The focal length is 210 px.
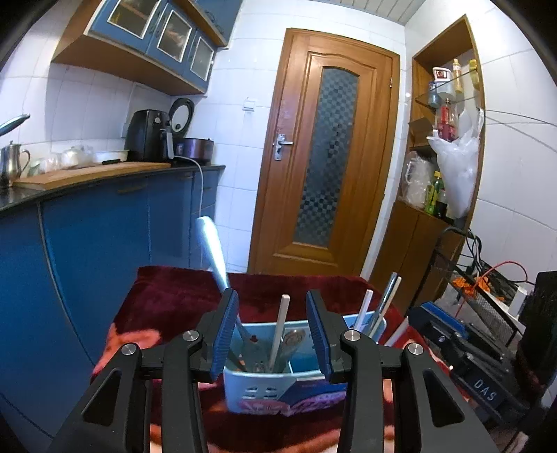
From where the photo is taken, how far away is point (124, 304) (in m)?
0.31

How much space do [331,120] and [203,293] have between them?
1.31m

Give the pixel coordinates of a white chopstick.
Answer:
(280,328)

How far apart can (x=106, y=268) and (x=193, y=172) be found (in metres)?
0.69

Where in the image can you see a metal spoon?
(294, 339)

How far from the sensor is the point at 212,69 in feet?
3.84

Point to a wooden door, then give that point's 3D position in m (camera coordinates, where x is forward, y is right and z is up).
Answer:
(330,153), at (1.301, 0.374, 0.558)

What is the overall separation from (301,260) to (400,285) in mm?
733

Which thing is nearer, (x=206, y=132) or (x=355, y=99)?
(x=355, y=99)

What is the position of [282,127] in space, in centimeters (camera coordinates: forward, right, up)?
(126.5, 5.8, 71.6)

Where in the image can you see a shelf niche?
(445,139)

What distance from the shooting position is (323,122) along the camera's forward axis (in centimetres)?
123.4

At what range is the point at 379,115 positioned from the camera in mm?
1161

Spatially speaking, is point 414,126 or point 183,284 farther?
point 414,126

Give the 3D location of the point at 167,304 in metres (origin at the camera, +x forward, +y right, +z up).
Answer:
(0.345, -0.194, -0.121)

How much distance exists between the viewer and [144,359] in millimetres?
64

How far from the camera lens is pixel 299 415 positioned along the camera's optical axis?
196mm

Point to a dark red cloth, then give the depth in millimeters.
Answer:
[167, 296], 366 millimeters

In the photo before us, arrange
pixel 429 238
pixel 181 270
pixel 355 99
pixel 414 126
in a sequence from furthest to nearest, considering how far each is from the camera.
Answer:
pixel 355 99, pixel 414 126, pixel 429 238, pixel 181 270

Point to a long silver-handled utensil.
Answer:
(212, 247)

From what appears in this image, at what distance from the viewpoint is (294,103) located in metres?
1.20

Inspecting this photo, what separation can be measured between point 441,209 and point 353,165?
0.68 meters

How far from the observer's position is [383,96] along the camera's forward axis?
1.10 metres
